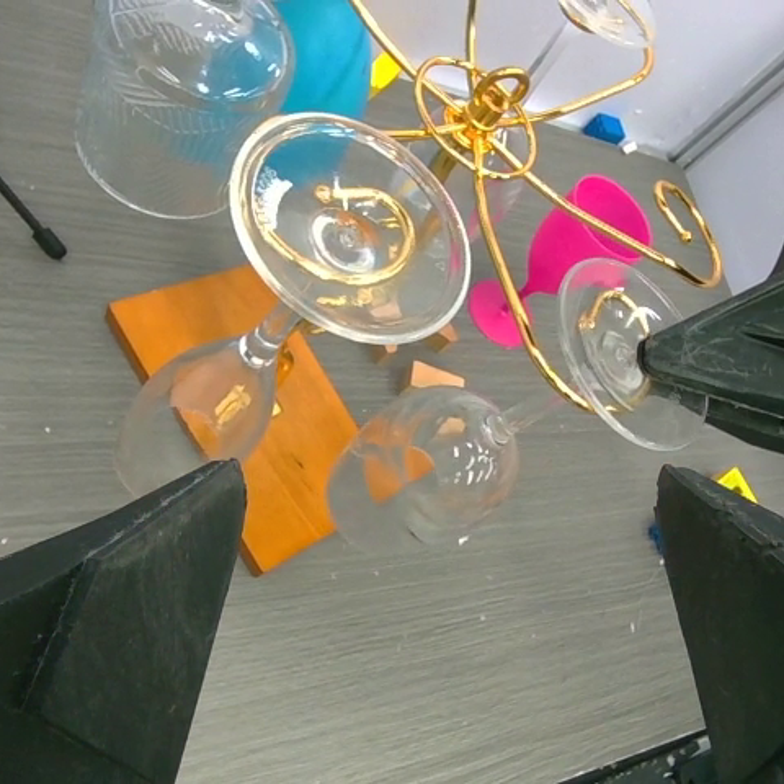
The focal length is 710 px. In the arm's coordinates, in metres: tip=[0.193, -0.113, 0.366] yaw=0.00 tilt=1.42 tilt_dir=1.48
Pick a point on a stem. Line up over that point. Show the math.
Stem: pixel (260, 343)
Spot straight below the gripper: (143, 683)
Offset right in the picture ≈ -0.023 m (measured parallel to the ground, though from here the point appears right of the landing spot)
Offset up in the picture ≈ 0.079 m
Picture right, in the arm's axes = (cos(yaw), sin(yaw)) = (cos(0.00), sin(0.00)) = (1.000, 0.000)
Picture up, in the arm's axes = (-sin(yaw), cos(yaw)) = (0.000, 1.000)
Move = offset right × picture right + offset up × picture up = -0.023 × (1.000, 0.000) + 0.079 × (0.000, 1.000) = (-0.023, 0.079) m
Goal = tip + move = (0.193, -0.113) + (-0.023, 0.079) = (0.170, -0.034) m
Distance to move = √((-0.023)² + 0.079²) = 0.082 m
Lined up before moving (within 0.02 m)? 0.082 ≥ 0.02, so no
